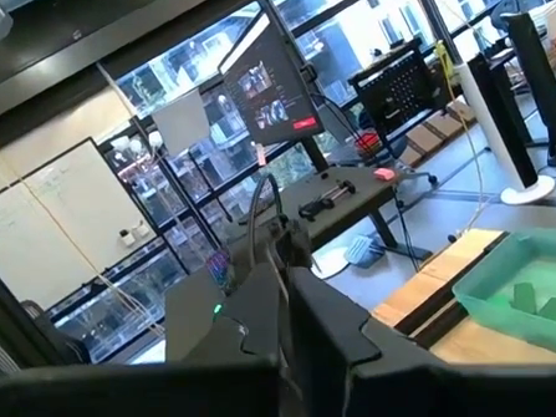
### The spot at (398, 274) is less than 1 m from camera, true? Answer in JSON.
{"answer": false}

### Tell me if the spot at (172, 408) is farther away than the spot at (307, 45). Answer in JSON.
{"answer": false}

### Give the depth of the spot at (520, 224) relative to the camera. [m] Answer in JSON.
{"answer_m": 2.35}

### At what distance from the camera does the spot at (547, 158) appear in m? Answer in JSON.
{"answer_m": 2.83}

### Which of the spot at (473, 18) and the spot at (194, 405) is the camera farther from? Answer in JSON.
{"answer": "spot at (473, 18)"}

### Based on this photo, what's the distance between the spot at (520, 224) and the spot at (547, 158) in m? Answer in JSON.
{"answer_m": 0.79}

### Distance, the spot at (473, 18) to the spot at (307, 45) in m? Answer in JSON.
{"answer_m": 1.90}

